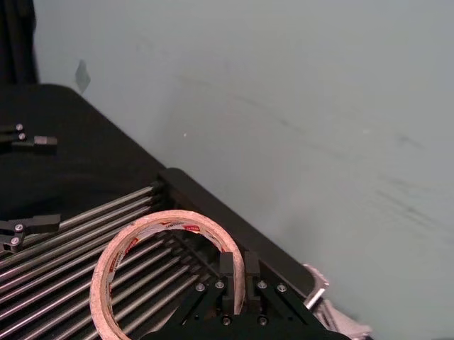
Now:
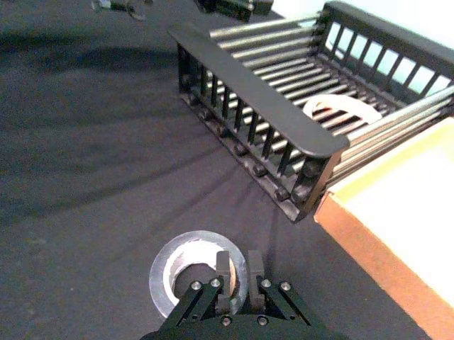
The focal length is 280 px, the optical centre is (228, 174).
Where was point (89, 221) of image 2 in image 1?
out of view
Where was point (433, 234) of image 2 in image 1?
out of view
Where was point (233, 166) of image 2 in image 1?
out of view
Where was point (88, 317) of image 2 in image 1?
out of view
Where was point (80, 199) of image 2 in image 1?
out of view
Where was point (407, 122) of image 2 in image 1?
out of view
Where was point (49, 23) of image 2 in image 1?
out of view
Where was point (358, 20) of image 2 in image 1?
[191, 201]
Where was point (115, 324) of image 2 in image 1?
out of view
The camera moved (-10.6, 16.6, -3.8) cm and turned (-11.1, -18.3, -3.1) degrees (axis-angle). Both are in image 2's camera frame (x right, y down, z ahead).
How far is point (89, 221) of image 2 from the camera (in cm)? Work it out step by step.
In image 1: out of view, so can't triangulate
Estimated depth ~ 22.5 cm
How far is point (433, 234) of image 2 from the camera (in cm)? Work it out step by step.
In image 1: out of view, so can't triangulate
Estimated depth ~ 24.4 cm
